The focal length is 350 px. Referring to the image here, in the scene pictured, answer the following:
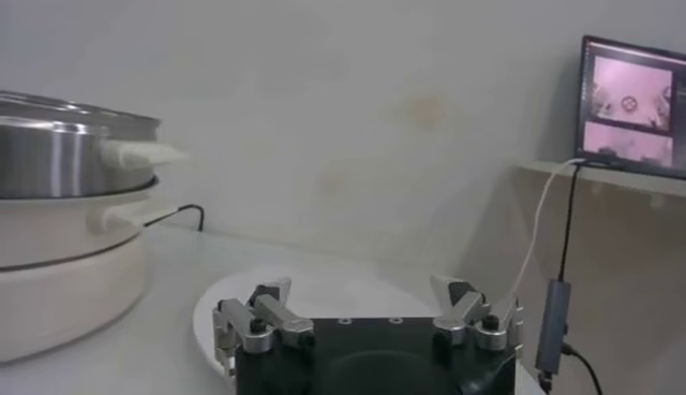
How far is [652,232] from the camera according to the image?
72.1 cm

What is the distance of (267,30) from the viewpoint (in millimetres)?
666

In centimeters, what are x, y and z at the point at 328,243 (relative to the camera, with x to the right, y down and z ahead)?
(-3.6, 8.1, 73.9)

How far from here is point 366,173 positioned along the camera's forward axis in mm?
718

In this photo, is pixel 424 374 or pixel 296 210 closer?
pixel 424 374

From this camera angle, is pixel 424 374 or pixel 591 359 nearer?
pixel 424 374

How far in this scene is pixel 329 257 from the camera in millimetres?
705

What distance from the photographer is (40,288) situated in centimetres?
29.5

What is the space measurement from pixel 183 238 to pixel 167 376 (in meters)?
0.38

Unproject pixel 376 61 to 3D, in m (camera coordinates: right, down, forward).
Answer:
(0.060, -0.275, 0.683)

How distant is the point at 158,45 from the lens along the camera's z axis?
664 millimetres

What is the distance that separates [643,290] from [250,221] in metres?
0.84

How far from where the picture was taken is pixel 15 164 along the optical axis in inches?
10.44

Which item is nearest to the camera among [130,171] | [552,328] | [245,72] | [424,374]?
[424,374]

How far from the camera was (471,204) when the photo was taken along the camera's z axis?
0.73m

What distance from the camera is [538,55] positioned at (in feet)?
2.28

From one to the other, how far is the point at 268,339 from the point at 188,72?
670 millimetres

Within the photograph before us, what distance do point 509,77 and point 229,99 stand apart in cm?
55.4

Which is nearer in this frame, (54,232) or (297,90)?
(54,232)

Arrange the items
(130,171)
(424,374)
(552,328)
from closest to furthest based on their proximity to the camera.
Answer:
1. (424,374)
2. (130,171)
3. (552,328)

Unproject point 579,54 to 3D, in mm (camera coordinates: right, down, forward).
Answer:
(469, -300, 701)

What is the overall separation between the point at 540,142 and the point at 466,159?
15.7 cm

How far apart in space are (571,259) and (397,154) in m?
0.43
